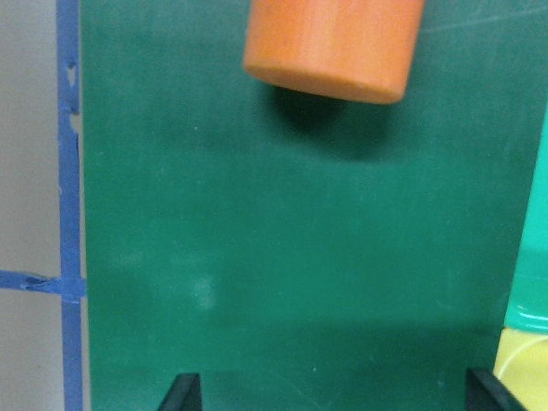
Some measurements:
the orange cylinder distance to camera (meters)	0.107
